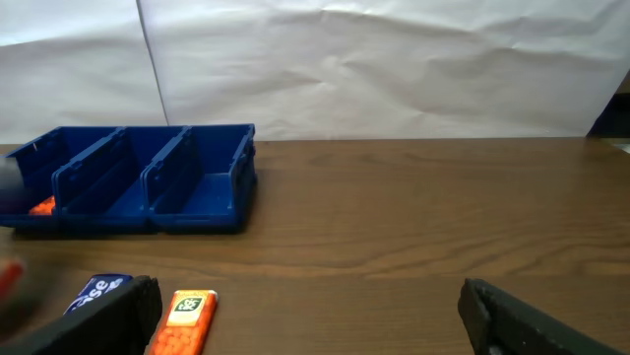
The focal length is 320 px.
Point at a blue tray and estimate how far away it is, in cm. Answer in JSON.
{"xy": [198, 182], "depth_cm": 47.7}
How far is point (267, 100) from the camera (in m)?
0.572
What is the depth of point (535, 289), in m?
0.306
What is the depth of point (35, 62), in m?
0.546
